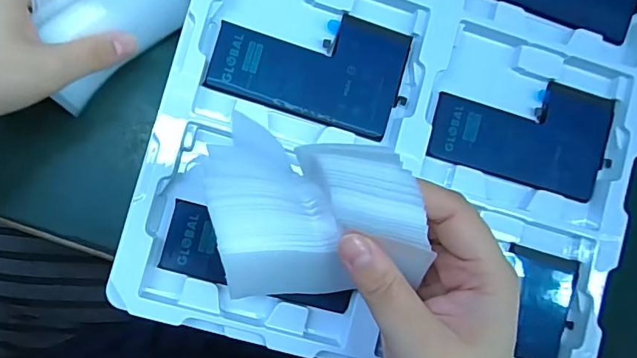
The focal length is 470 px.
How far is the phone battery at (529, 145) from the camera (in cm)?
28.8
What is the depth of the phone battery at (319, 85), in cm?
27.2
